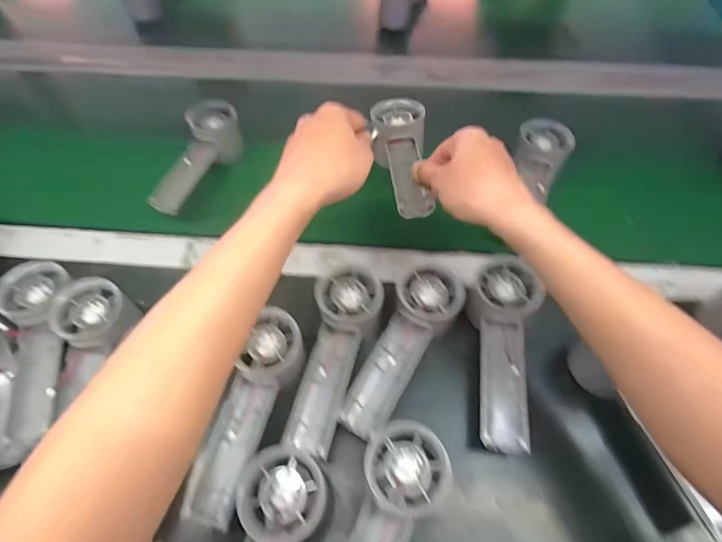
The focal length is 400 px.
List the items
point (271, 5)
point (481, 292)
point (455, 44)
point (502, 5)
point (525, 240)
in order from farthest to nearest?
point (455, 44) → point (502, 5) → point (271, 5) → point (481, 292) → point (525, 240)

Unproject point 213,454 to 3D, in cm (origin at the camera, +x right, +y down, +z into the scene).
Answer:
(-11.3, 14.0, 30.6)

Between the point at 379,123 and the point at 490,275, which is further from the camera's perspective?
the point at 379,123

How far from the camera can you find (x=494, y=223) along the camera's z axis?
0.288 meters

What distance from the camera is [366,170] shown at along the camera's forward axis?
30.5 cm

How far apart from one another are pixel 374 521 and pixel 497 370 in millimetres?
152

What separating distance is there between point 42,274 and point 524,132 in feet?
1.730

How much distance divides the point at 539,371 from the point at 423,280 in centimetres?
16.6

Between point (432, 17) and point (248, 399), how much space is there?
131.5 cm

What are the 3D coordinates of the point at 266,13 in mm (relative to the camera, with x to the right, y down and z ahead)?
(-222, -605, 938)

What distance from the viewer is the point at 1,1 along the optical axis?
897 mm

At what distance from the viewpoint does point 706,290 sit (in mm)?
370

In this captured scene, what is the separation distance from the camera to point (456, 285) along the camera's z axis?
352mm

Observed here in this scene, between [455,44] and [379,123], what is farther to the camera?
[455,44]

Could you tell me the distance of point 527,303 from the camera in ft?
1.145

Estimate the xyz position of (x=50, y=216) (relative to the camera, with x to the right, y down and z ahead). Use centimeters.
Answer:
(-54.4, -9.6, 69.9)

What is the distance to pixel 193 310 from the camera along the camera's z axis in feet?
0.694

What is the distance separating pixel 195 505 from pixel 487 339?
26.2 cm

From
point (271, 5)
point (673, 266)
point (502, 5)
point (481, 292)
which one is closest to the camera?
point (481, 292)

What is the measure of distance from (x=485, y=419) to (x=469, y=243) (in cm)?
18.2

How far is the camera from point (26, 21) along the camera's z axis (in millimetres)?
928

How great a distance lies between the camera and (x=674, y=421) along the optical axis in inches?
8.67
